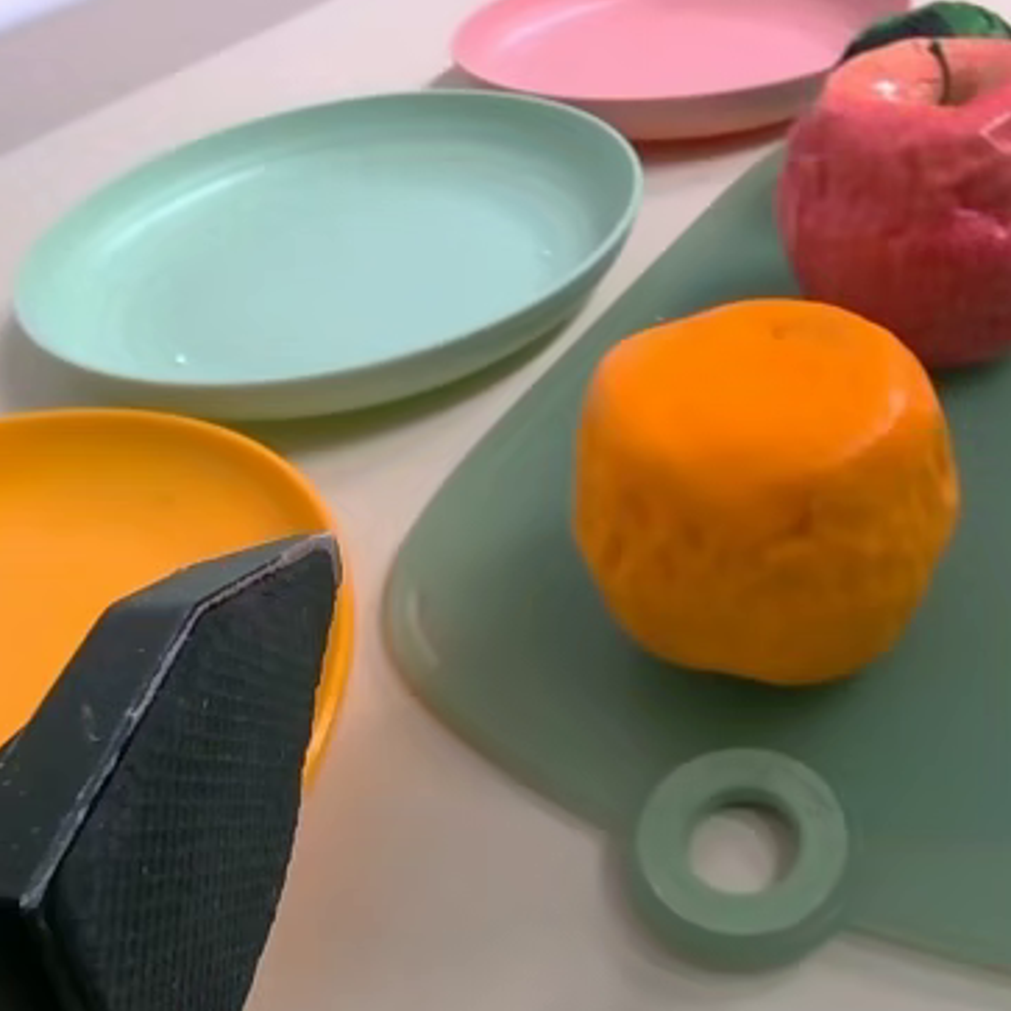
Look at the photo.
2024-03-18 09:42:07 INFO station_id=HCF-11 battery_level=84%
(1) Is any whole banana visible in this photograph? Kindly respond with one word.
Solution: No
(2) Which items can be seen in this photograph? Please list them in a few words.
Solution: Three plates, green board, orange fruit, red apple, black gripper finger
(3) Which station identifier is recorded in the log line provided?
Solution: The recorded station identifier is HCF-11.
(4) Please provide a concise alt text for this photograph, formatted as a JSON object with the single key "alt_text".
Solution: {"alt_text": "An orange fruit and a red apple on a green board, beside three colourful plates on a pale surface."}
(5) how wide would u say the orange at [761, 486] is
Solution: 2.6 inches
